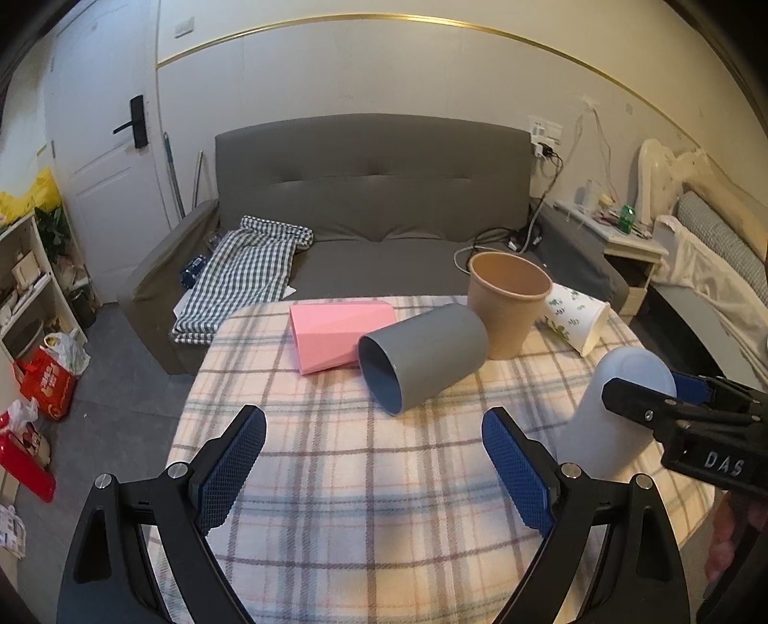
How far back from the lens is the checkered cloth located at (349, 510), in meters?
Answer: 0.184
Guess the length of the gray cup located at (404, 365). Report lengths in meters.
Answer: 0.118
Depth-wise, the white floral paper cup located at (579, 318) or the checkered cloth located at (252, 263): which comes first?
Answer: white floral paper cup
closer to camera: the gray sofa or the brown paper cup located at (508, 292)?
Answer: brown paper cup
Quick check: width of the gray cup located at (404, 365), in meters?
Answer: 0.066
